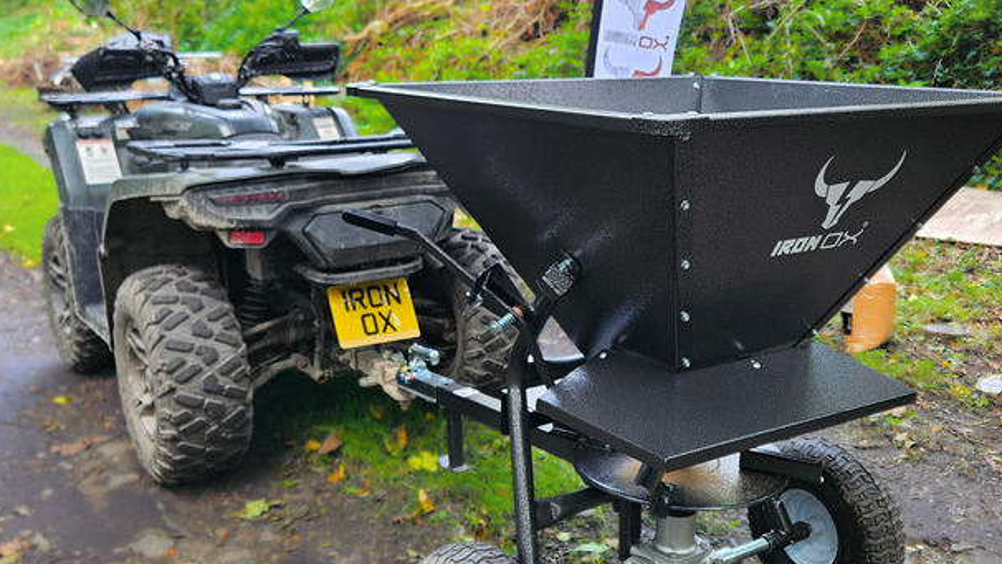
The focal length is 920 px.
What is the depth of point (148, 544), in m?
3.348
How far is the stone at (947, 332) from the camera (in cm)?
507.0
